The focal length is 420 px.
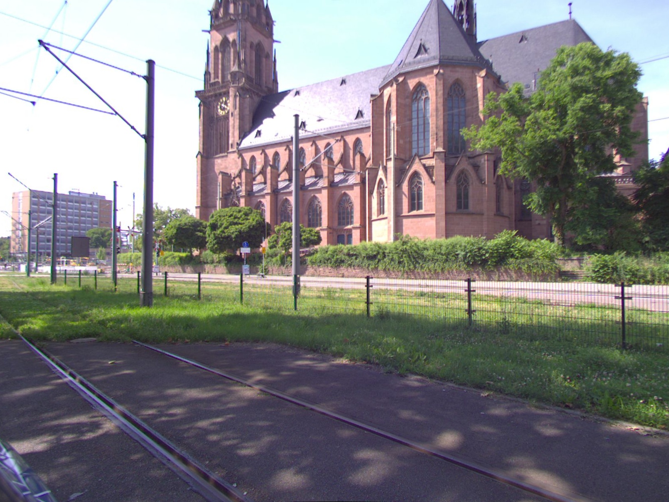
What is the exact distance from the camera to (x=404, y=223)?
4146cm

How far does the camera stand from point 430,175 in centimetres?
4074

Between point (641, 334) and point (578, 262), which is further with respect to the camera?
point (578, 262)

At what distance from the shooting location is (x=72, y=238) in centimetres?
6425

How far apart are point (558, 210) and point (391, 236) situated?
49.3ft

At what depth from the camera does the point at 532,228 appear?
44.6 metres

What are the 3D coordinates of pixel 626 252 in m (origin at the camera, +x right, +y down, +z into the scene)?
(18.35, 0.12, 26.00)

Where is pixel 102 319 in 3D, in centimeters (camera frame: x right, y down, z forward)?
(-583, 167, 1055)

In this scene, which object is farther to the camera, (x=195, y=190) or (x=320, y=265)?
(x=195, y=190)

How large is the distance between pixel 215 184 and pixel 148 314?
230 ft

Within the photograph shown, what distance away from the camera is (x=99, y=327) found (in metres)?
9.10

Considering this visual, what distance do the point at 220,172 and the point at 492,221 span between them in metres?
52.7

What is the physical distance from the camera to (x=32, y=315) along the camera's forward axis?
1155cm

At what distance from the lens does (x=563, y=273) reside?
94.3 feet

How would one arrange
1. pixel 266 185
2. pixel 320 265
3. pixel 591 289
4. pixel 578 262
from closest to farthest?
pixel 591 289 → pixel 578 262 → pixel 320 265 → pixel 266 185

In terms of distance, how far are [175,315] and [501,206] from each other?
126ft

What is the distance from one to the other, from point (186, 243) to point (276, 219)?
13583 mm

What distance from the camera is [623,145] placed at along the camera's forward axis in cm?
2837

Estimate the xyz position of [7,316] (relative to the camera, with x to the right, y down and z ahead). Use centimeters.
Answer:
(-888, 174, 1144)

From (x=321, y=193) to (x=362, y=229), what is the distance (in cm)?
782

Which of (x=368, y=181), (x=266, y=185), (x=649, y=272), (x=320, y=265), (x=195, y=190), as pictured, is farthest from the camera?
(x=195, y=190)

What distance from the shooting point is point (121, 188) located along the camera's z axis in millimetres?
30913

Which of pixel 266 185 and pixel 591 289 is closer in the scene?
pixel 591 289
